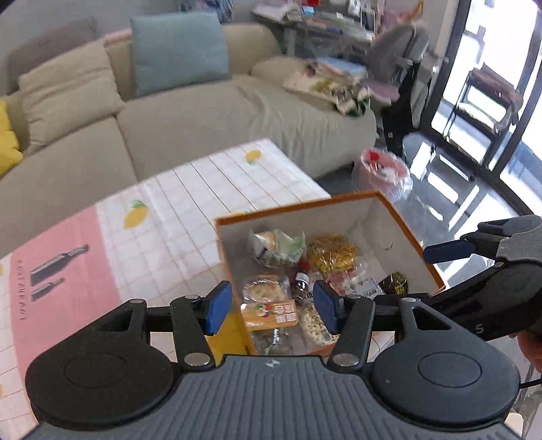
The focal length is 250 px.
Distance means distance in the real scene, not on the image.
The direct distance between the spot at (449, 341) and the spot at (142, 129) works out to 34.5 inches.
The distance between the camera and the spot at (209, 102) comes out to 32.3 inches.
The spot at (142, 129) sits 27.7 inches from the camera.
Looking through the camera, the spot at (160, 159) is about 24.6 inches away.
From where the picture was taken, the spot at (449, 341) is about 2.3 inches away.
The real-world distance between the spot at (359, 60) and the spot at (209, 102) is approximately 33.8 inches.
distance from the spot at (159, 103) to the spot at (90, 280) is roughly 28.5 inches
Looking through the camera, the spot at (90, 280) is about 14.8 inches away.
